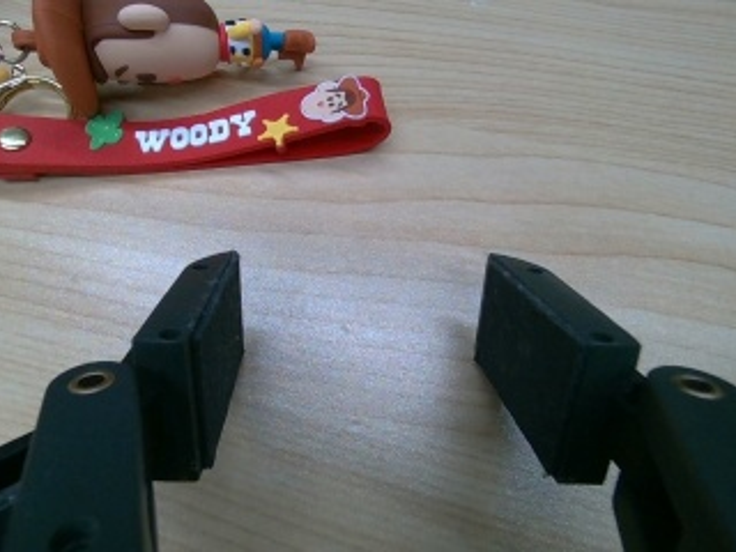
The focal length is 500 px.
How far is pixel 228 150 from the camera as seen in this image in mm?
126

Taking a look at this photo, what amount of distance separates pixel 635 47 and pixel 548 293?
13.1 centimetres

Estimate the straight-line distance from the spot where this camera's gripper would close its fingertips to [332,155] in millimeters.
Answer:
46

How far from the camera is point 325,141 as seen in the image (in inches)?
5.31

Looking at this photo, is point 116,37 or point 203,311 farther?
point 116,37

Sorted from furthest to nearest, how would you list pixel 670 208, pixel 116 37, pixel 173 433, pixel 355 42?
pixel 355 42 > pixel 670 208 > pixel 116 37 > pixel 173 433

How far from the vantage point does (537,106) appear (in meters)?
0.152

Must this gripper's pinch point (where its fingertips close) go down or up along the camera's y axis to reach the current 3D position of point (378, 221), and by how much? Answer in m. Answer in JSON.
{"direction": "up", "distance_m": 0.020}

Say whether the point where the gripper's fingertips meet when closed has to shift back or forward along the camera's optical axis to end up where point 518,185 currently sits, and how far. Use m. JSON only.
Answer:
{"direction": "forward", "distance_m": 0.024}

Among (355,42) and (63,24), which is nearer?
(63,24)

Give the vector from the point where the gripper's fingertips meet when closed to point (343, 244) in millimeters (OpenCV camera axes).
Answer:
(-4, -14, 10)

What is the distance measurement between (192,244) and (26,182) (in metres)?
0.050

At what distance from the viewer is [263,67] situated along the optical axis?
15.1 centimetres

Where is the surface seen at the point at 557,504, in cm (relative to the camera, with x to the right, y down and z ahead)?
(3.6, 4.4, 9.9)

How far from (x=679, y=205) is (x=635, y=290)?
0.032 metres

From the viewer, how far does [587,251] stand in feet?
0.421

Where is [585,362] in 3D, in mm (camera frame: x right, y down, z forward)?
(29, 11, 69)

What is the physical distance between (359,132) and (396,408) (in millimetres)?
74

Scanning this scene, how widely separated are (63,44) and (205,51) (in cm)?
3.4

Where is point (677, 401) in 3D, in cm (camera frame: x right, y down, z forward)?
(3.8, 1.5, 6.5)

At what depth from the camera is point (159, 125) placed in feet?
0.429

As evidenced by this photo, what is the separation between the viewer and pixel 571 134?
0.486ft

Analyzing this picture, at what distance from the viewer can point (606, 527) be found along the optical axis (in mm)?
97

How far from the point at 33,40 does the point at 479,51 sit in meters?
0.128

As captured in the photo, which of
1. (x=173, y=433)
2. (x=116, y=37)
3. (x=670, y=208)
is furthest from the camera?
(x=670, y=208)

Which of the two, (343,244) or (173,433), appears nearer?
(173,433)

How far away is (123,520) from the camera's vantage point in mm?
44
